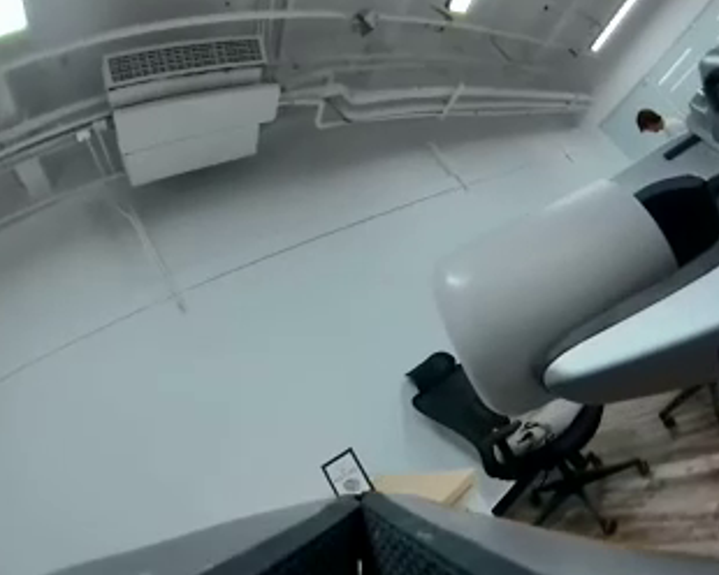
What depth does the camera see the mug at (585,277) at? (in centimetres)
11.7 centimetres

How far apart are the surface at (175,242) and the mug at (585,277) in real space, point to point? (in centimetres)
214.8 centimetres

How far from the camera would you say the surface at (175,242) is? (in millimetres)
1906 millimetres

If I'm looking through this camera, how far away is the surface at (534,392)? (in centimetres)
12.5 centimetres

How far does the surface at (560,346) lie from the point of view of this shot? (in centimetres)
11.7 centimetres

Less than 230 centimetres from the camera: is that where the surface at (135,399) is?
Yep

